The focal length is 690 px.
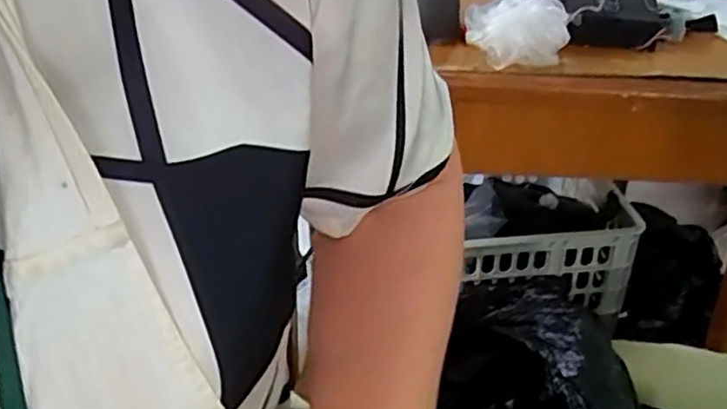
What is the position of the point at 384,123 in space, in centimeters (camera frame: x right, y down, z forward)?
(1.0, -3.6, 30.7)

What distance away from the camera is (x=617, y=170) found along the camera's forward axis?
70.3 centimetres

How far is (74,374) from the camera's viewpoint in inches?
7.55

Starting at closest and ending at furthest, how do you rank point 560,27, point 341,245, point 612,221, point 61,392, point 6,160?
point 6,160 < point 61,392 < point 341,245 < point 560,27 < point 612,221

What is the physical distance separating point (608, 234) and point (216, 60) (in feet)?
2.747

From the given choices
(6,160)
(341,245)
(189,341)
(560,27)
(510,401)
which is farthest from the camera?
(510,401)

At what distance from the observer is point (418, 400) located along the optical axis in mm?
317

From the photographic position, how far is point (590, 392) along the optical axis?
0.658 meters

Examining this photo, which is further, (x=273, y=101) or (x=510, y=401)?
(x=510, y=401)

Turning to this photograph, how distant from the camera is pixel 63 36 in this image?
17.6cm

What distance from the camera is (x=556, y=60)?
64.1cm

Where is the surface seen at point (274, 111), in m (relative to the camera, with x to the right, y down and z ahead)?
(-0.028, -0.030, 0.222)

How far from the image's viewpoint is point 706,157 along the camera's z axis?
0.684m

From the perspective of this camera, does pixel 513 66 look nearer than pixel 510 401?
Yes

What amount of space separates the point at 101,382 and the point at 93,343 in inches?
0.51

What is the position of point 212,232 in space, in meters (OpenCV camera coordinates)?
(-0.045, 0.008, 0.214)

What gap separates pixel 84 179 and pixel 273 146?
65 mm

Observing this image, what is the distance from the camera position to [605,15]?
70.8 centimetres

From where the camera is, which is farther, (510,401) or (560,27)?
(510,401)

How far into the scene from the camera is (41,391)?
0.615ft

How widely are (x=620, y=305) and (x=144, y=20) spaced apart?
3.178 ft

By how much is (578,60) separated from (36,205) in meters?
0.582

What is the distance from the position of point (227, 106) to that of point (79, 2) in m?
0.051
